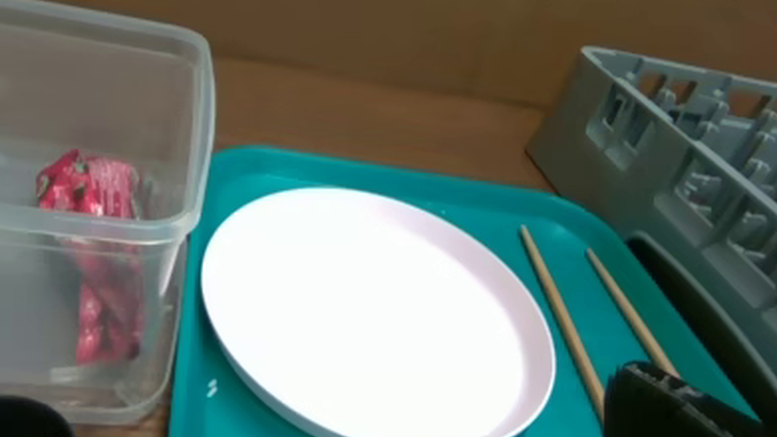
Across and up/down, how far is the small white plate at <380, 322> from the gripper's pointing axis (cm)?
right 4.3 centimetres, then down 15.7 centimetres
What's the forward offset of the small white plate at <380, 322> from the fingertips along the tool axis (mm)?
199 millimetres
